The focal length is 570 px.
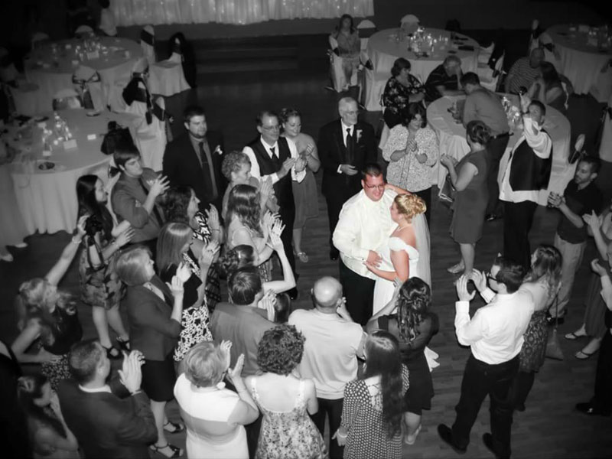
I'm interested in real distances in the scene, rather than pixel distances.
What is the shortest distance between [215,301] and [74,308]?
1098 millimetres

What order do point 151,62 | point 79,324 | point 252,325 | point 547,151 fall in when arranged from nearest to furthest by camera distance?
point 252,325 < point 79,324 < point 547,151 < point 151,62

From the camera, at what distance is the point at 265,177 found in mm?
4652

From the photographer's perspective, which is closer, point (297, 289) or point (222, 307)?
point (222, 307)

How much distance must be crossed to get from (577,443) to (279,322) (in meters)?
2.07

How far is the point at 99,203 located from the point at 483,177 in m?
2.89

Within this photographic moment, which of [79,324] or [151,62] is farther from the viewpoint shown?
[151,62]

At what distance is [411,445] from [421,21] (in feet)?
32.7

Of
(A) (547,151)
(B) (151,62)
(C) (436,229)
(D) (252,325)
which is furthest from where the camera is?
(B) (151,62)

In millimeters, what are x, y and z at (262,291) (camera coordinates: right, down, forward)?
(-236, 341, 3133)

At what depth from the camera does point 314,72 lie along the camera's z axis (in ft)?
33.2

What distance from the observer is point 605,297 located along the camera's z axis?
141 inches

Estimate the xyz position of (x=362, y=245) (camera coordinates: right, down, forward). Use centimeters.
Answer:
(39, 11, 393)

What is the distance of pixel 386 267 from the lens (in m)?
3.76

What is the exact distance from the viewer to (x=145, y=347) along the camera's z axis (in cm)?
325

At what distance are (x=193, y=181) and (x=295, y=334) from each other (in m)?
2.38

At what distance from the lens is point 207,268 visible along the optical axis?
12.0ft

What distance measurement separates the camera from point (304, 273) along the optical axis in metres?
5.29

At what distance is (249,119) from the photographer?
27.4 ft

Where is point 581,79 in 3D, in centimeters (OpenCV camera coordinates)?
(425, -232, 885)

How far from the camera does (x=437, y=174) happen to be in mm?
6488

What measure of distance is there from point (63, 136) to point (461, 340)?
4.64 m

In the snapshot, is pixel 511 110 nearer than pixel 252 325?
No
